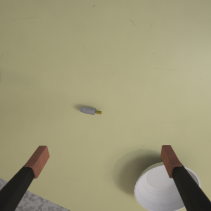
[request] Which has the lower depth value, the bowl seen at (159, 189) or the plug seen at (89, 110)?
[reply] the plug
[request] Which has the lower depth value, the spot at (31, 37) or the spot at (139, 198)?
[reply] the spot at (31, 37)
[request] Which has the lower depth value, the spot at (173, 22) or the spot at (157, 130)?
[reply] the spot at (173, 22)
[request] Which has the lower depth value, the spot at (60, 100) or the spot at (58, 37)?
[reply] the spot at (58, 37)
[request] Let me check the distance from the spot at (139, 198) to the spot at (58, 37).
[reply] roughly 32.0 cm
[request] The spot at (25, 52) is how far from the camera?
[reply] roughly 22.0 cm
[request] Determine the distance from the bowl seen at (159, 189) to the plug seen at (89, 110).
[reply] roughly 23.0 cm
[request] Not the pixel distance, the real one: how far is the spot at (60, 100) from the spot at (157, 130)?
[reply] roughly 18.2 cm
